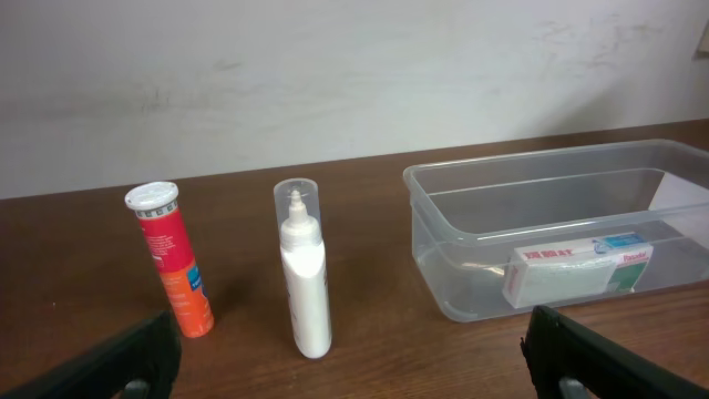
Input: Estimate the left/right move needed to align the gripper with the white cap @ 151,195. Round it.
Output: 14 cm to the left or so.
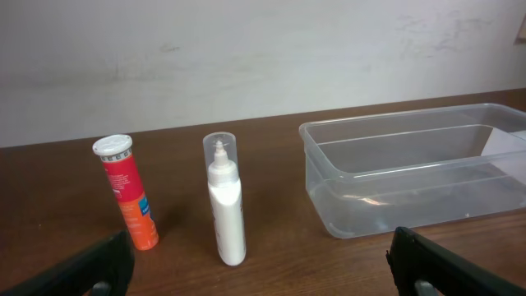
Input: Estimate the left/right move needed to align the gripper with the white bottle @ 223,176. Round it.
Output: 3 cm to the left or so.
